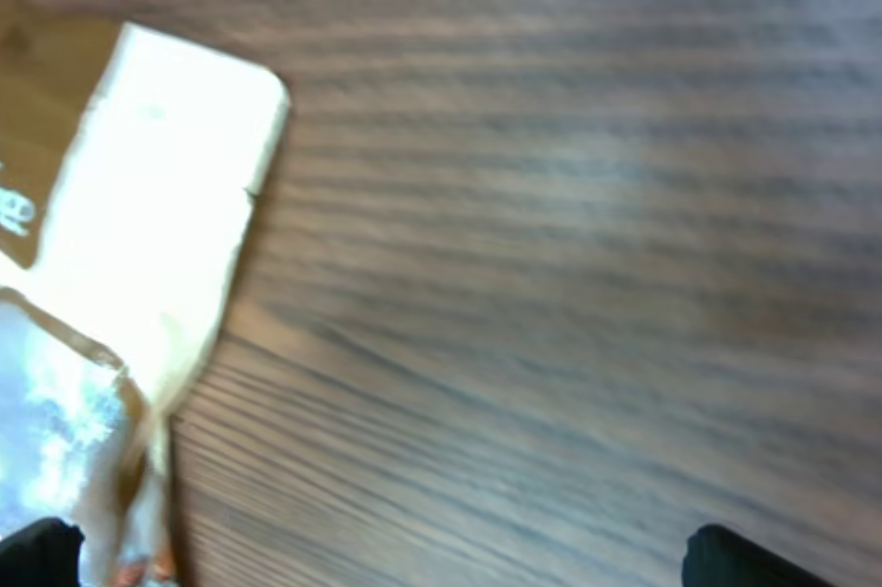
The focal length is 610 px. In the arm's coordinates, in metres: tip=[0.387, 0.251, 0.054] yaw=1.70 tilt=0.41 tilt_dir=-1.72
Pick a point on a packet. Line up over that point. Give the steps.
Packet: at (58, 147)
Going straight down, the gripper lands at: (491, 404)
Offset right in the image ≈ -0.104 m
Offset up in the image ≈ 0.059 m
Image right, in the arm's axes = (cos(yaw), sin(yaw)) = (cos(1.70), sin(1.70)) = (-0.129, 0.992)
Image up, in the arm's axes = (-sin(yaw), cos(yaw)) = (-0.992, -0.129)
Move = offset right × image right + offset up × image up = -0.104 × (-0.129, 0.992) + 0.059 × (-0.992, -0.129) = (-0.045, -0.111) m
New position = tip + move = (0.387, 0.251) + (-0.045, -0.111) = (0.342, 0.140) m
Distance to move = √((-0.045)² + (-0.111)²) = 0.120 m
Lined up to begin with (within 0.02 m)? 0.120 ≥ 0.02, so no
